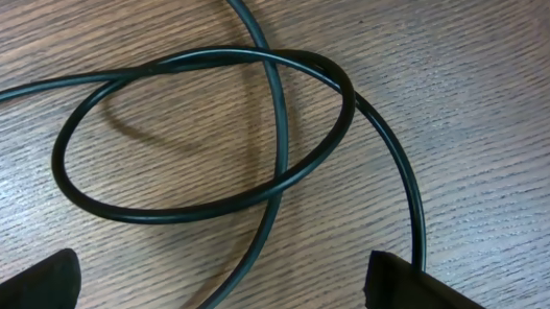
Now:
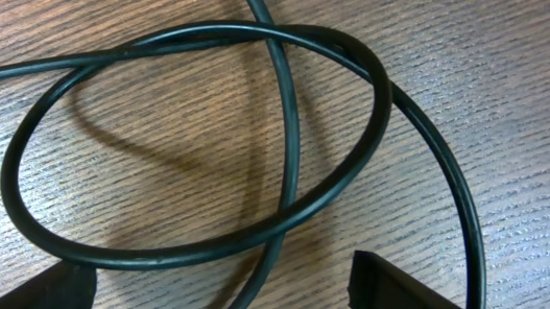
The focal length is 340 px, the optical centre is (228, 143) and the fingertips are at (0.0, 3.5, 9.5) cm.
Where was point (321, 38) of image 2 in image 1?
[306, 60]
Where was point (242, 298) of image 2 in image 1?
[239, 269]
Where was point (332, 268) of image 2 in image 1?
[313, 248]
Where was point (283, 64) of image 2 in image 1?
[276, 80]
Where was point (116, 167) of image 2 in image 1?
[139, 162]
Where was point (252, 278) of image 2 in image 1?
[248, 252]
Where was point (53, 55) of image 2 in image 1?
[90, 70]
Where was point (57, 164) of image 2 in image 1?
[91, 158]
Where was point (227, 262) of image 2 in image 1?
[229, 240]
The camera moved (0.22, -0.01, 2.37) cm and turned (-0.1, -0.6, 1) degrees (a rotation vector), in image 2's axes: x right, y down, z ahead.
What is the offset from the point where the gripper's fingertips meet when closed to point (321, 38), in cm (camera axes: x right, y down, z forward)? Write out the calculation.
In image 1: (306, 60)
Lens distortion: small
With the camera's turn undone = (306, 60) rotated by (0.1, 0.6, -1) degrees = (308, 58)
Parallax in y = 58 - 38 = 20 px
Pixels from centre = 58 - 143 = -85 px
Depth = (focal length * move down - pixels from centre * move ahead) / parallax = (340 * (-0.01) - (-85) * 2.37) / 20 = (-3.4 - (-201.45)) / 20 = 198.05 / 20 = 9.9 cm
Right of the camera = (x - centre x) * depth / focal length = (321 - 228) * 9.9 / 340 = 2.7 cm
Down from the camera = (y - centre y) * depth / focal length = (38 - 143) * 9.9 / 340 = -3.1 cm
From the fingertips = (right, down, depth) - fingertips = (2.7, -3.1, 9.9) - (0.0, 3.5, 9.5) = (2.7, -6.6, 0.4) cm
Would closing now pinch that exact spot? no
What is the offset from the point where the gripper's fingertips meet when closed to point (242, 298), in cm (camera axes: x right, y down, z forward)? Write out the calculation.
In image 1: (239, 269)
Lens distortion: small
With the camera's turn undone = (239, 269) rotated by (0.1, 0.6, -1) degrees = (245, 268)
Parallax in y = 268 - 298 = -30 px
Pixels from centre = 268 - 143 = 125 px
Depth = (focal length * move down - pixels from centre * move ahead) / parallax = (340 * (-0.01) - 125 * 2.37) / (-30) = (-3.4 - 296.25) / (-30) = -299.65 / (-30) = 10.0 cm
Right of the camera = (x - centre x) * depth / focal length = (242 - 228) * 10.0 / 340 = 0.4 cm
Down from the camera = (y - centre y) * depth / focal length = (298 - 143) * 10.0 / 340 = 4.6 cm
From the fingertips = (right, down, depth) - fingertips = (0.4, 4.6, 10.0) - (0.0, 3.5, 9.5) = (0.4, 1.1, 0.5) cm
Would closing now pinch that exact spot? maybe
